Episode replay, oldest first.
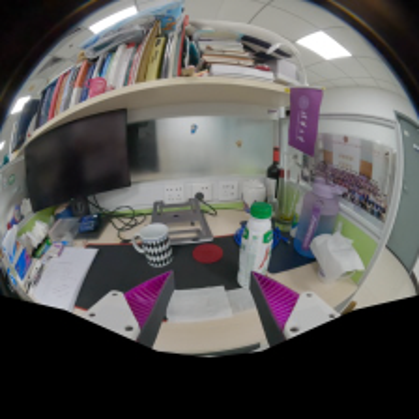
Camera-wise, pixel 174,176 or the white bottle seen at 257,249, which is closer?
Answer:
the white bottle seen at 257,249
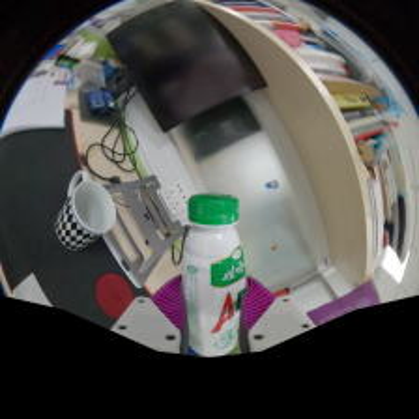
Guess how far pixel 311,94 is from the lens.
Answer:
~0.196 m
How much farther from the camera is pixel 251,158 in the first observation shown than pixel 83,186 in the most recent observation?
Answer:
0.532 m
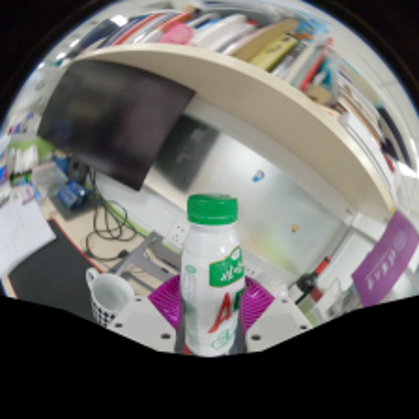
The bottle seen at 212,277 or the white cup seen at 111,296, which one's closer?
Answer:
the bottle
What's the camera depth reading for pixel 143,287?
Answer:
~0.345 m
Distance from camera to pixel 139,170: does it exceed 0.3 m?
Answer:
yes
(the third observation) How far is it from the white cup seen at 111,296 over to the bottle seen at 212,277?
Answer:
~0.280 m
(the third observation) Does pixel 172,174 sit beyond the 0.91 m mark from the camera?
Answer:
no
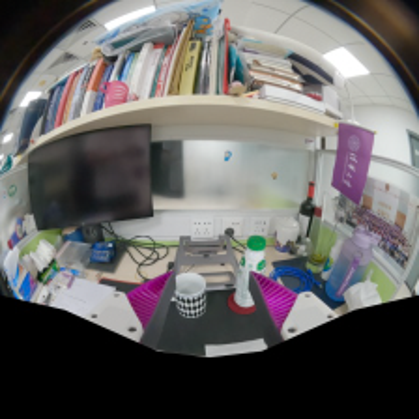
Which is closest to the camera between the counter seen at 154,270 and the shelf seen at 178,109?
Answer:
the shelf
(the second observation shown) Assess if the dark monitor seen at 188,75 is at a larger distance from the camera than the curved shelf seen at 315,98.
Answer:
yes
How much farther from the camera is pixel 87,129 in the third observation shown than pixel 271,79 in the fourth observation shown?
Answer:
0.048 m
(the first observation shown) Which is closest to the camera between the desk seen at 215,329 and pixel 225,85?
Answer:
the desk seen at 215,329
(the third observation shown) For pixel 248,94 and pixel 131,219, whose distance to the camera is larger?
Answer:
pixel 131,219
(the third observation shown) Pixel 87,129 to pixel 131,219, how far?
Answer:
~0.345 m
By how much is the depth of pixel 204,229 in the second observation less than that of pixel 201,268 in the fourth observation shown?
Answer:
0.433 m
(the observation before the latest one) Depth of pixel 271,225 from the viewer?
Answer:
~0.484 m
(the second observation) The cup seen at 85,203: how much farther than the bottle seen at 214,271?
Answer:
~0.114 m
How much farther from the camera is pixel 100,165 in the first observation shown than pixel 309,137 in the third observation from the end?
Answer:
0.210 m
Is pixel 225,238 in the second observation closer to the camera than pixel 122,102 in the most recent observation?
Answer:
yes
